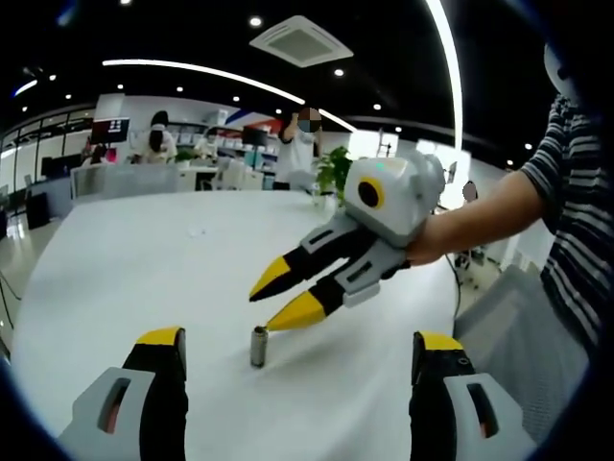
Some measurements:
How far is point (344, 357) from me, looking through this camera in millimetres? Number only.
214
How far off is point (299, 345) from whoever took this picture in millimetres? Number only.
227
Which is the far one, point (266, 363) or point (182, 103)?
point (182, 103)
